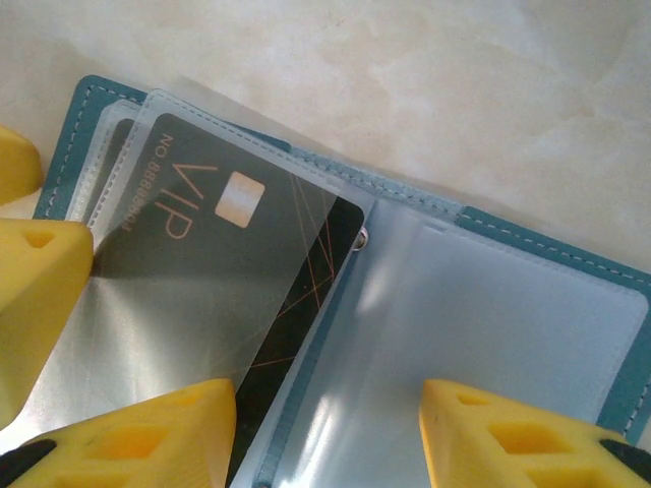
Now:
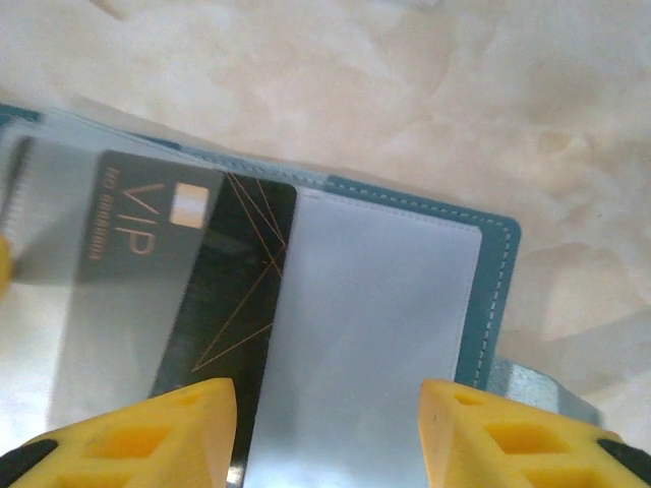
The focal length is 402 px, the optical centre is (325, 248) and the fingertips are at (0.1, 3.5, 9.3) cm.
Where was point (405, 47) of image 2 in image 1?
[567, 21]
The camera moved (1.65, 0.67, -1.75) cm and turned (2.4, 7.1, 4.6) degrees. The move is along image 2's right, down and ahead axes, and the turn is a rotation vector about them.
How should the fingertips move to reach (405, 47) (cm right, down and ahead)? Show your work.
Same point in image 1: (567, 21)
Lens distortion: small
With the camera's turn undone = (567, 21) rotated by (-2.4, -7.1, -4.6) degrees = (483, 40)
Shift in x = 483 - 405 = 78 px
Pixels from centre = 483 - 325 = 158 px
Depth = (focal length × move right - pixels from centre × move ahead) / shift = (402 × 1.65 - 158 × (-1.75)) / 78 = (663.3 - (-276.5)) / 78 = 939.8 / 78 = 12.0 cm
Right of the camera = (x - centre x) × depth / focal length = (405 - 325) × 12.0 / 402 = 2.4 cm
Down from the camera = (y - centre y) × depth / focal length = (47 - 248) × 12.0 / 402 = -6.0 cm
From the fingertips = (right, down, depth) - fingertips = (2.4, -6.0, 12.0) - (0.1, 3.5, 9.3) = (2.3, -9.5, 2.7) cm
Would closing now pinch that exact spot? no
